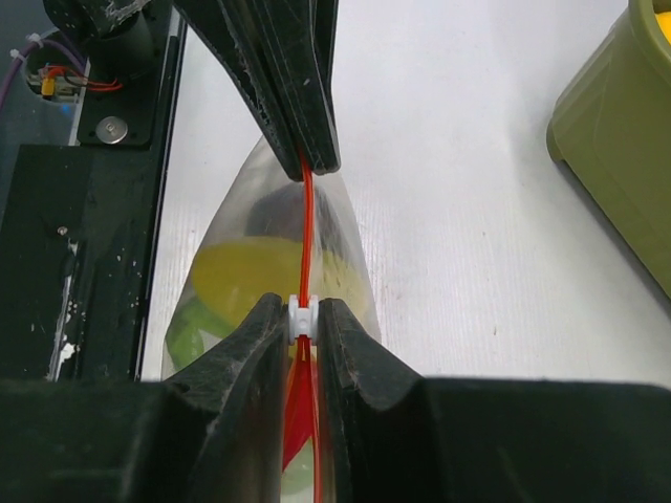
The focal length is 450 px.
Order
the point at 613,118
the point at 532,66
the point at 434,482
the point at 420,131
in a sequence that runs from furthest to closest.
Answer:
the point at 532,66
the point at 420,131
the point at 613,118
the point at 434,482

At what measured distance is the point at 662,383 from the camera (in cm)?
40.5

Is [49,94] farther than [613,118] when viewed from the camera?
Yes

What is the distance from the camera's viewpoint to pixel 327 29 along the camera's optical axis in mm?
144

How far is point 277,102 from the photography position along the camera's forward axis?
12.5 centimetres

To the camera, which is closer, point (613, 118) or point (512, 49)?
point (613, 118)

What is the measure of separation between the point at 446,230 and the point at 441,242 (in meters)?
0.01

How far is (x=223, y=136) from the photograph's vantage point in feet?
1.45

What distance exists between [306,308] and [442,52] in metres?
0.45

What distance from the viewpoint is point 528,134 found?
18.61 inches

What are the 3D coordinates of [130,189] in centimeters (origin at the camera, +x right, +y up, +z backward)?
(-19.2, 5.8, -41.3)

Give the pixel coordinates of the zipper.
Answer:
[306, 231]

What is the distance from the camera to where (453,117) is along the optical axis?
471 mm

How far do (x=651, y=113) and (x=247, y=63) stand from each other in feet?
1.08

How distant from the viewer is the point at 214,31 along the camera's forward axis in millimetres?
114

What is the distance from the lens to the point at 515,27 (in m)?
0.52

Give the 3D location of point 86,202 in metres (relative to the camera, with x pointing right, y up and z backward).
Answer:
(-0.230, 0.045, -0.403)

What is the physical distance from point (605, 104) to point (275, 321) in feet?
1.19
